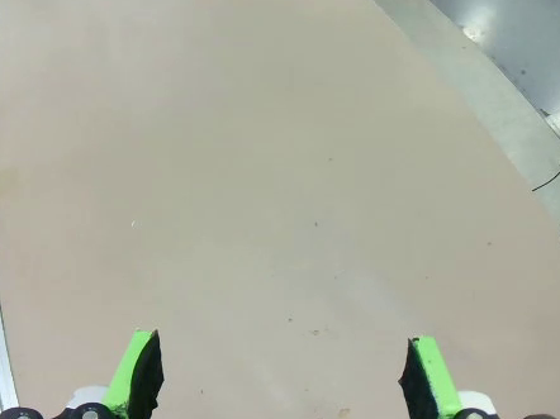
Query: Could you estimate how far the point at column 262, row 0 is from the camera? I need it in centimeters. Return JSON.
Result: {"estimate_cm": 65.8}
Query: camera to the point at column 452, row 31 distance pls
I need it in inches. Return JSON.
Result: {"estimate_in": 79.0}
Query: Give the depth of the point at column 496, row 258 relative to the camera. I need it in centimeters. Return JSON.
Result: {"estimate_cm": 44.7}
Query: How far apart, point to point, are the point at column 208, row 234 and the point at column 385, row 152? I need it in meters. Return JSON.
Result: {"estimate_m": 0.220}
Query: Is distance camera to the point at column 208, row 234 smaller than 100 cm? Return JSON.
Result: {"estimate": true}
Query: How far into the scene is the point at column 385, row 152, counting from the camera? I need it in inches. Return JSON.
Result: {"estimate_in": 20.2}
